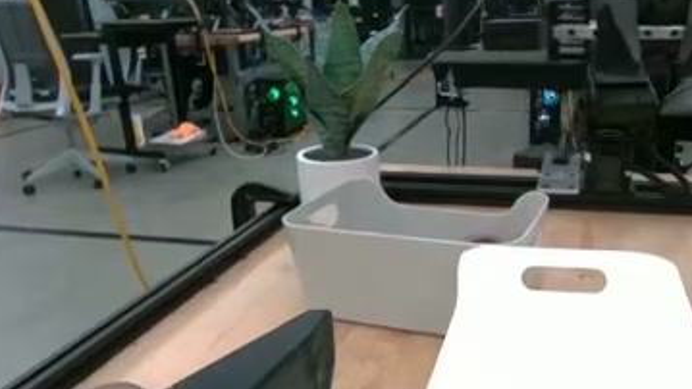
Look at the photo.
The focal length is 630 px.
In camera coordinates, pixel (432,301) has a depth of 45.8cm.
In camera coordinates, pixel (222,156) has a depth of 467.1cm.
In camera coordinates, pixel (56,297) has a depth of 265.2cm.
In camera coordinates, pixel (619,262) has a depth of 37.7cm.
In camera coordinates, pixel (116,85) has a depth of 409.6cm.
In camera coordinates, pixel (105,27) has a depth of 392.3cm.
